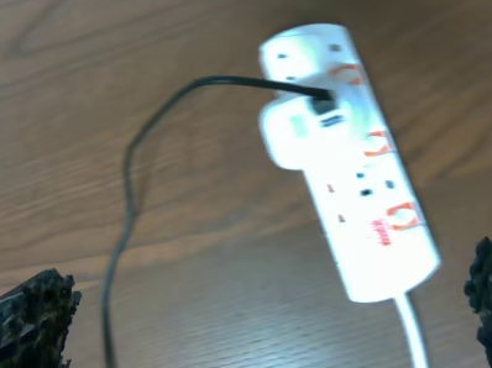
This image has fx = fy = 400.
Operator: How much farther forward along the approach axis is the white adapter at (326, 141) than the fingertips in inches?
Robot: 6.7 inches in the pointing direction.
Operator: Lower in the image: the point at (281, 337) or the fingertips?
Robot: The point at (281, 337) is lower in the image.
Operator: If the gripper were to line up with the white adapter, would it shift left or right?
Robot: Hmm, right.
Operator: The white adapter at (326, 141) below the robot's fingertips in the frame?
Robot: No.
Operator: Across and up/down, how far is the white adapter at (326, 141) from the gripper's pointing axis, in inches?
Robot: Shift 1.9 inches right and 1.5 inches down.
